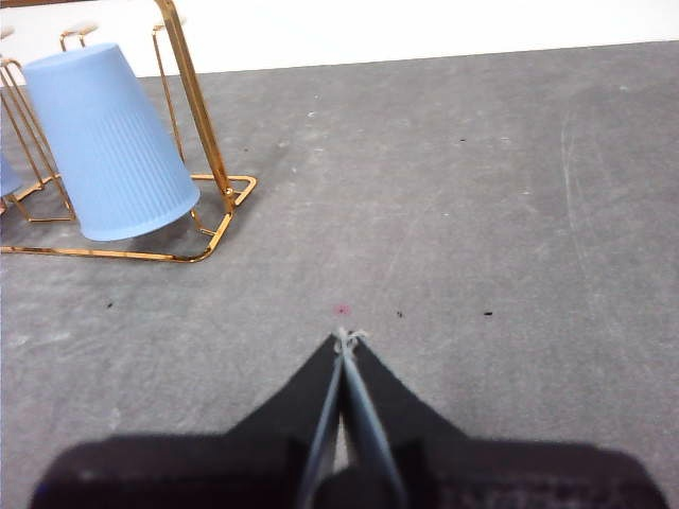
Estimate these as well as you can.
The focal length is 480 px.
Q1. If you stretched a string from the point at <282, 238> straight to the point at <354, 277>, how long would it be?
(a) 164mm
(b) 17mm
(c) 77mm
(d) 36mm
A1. c

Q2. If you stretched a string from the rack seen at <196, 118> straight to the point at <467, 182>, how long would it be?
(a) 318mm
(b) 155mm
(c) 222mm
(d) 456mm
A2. c

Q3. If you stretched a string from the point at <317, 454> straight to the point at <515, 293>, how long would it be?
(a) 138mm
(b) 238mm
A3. b

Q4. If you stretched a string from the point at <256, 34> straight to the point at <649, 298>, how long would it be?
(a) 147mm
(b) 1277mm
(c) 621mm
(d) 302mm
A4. c

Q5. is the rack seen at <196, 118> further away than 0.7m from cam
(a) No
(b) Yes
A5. a

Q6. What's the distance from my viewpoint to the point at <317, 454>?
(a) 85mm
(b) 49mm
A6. a

